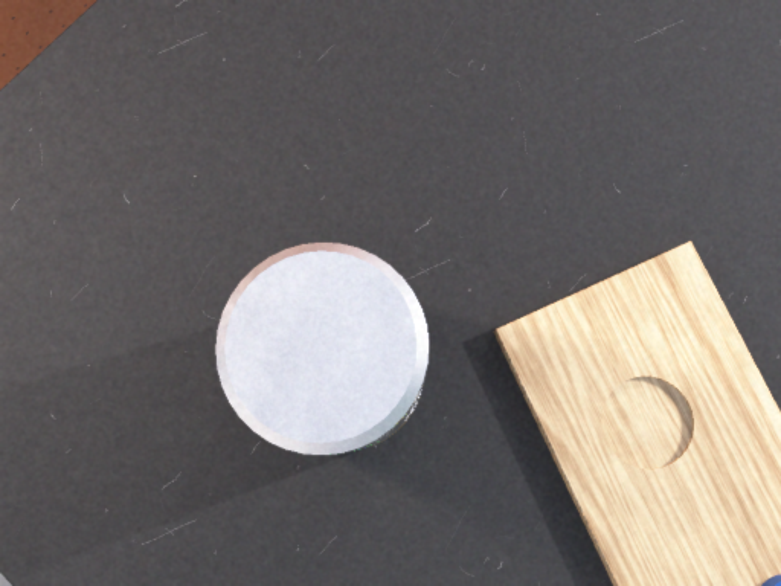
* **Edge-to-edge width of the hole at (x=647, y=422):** 0.04 m
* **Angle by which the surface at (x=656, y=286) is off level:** 0 deg
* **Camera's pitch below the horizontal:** 80 deg
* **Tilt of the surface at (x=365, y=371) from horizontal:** 0 deg
